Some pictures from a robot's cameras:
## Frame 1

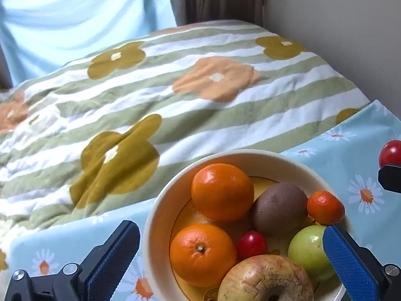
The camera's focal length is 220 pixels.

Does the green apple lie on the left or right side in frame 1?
Right.
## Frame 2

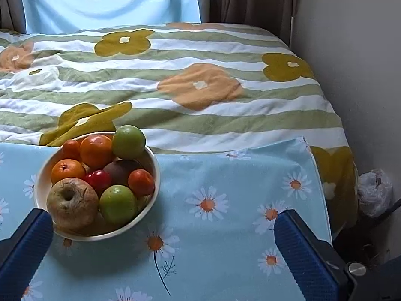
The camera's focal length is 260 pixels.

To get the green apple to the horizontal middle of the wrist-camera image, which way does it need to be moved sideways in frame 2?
Right.
